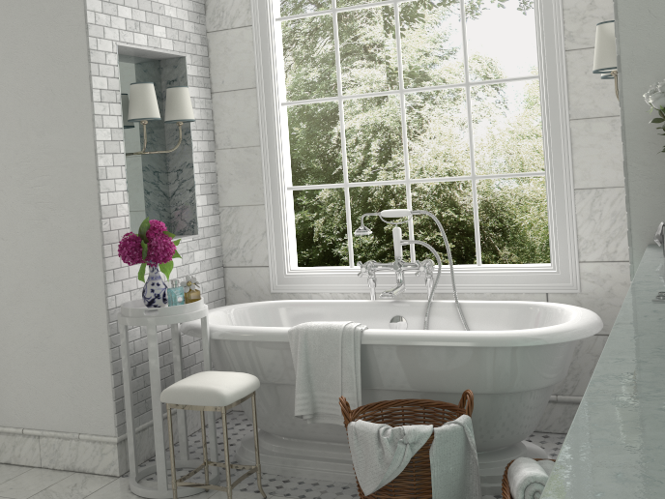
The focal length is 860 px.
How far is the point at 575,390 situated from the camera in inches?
186

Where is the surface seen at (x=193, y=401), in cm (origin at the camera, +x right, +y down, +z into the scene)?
(-61, 66, 377)

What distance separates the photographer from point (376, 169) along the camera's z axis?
10.4 m

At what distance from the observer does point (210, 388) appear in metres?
3.78

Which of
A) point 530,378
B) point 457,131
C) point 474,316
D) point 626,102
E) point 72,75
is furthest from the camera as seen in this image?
point 457,131

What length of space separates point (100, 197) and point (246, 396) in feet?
4.20

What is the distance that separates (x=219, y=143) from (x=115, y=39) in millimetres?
1131

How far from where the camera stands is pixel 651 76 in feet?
10.8

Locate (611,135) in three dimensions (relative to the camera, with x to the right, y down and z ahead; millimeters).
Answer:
(1439, -591, 4509)

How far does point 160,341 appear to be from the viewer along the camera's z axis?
480cm

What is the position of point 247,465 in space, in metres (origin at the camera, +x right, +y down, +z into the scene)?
(-0.40, 1.00, 4.07)

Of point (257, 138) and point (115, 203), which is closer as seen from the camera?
point (115, 203)

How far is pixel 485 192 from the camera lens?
992 centimetres

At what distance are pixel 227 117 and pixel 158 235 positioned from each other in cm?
134

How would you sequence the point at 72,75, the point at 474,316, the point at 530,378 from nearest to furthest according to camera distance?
the point at 530,378
the point at 72,75
the point at 474,316

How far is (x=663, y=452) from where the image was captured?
1.11m

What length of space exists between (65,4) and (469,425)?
2.84 metres

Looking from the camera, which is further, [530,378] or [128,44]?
[128,44]

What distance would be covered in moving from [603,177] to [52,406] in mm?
3152

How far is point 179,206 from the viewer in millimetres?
5218

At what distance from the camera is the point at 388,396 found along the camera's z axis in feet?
13.4

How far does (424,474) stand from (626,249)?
6.06 feet
